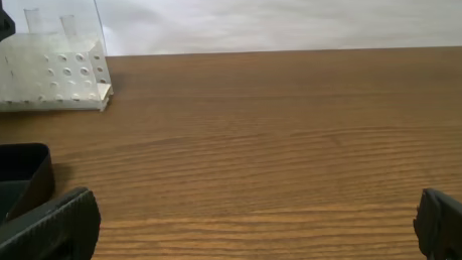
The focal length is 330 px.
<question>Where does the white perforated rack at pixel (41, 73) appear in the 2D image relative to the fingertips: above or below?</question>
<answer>above</answer>
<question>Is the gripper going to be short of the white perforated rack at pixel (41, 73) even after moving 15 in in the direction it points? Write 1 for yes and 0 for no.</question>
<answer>0</answer>
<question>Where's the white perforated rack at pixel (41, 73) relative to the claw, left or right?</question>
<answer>left</answer>
